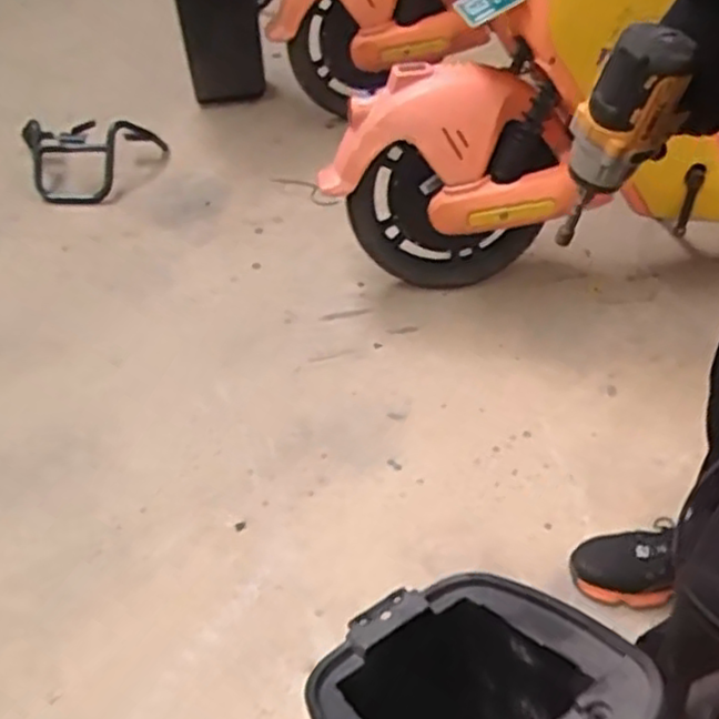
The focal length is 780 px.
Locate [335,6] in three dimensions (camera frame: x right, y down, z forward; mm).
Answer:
(-53, -780, 1760)

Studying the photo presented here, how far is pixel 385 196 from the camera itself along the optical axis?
1.45 metres

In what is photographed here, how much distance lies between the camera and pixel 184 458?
4.134 feet

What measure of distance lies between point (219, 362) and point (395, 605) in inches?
28.63

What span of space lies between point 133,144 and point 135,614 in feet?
3.66

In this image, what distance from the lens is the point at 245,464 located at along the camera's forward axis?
1259mm

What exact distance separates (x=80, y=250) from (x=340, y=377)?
25.55 inches

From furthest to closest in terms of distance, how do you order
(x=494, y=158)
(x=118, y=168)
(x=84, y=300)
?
(x=118, y=168) → (x=84, y=300) → (x=494, y=158)

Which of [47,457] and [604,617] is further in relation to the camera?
[47,457]

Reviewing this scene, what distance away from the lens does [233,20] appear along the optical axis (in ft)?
6.04

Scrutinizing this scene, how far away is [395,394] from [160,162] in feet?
2.91

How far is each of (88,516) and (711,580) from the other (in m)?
0.92

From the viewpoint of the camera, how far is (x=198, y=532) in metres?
1.16

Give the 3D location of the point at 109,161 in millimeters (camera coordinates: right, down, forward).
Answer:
(-544, -428, 1718)

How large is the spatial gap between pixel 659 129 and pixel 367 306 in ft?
3.29

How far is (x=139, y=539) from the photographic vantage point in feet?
3.81

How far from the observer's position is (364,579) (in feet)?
3.67

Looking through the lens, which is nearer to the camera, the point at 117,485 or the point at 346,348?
the point at 117,485

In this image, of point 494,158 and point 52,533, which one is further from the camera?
point 494,158

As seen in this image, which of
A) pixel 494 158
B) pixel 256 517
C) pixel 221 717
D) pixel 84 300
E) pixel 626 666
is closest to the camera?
pixel 626 666

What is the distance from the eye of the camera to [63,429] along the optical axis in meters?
1.30

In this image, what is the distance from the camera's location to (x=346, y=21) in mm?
1748

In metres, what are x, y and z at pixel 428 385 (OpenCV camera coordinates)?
(0.124, 0.048, 1.394)
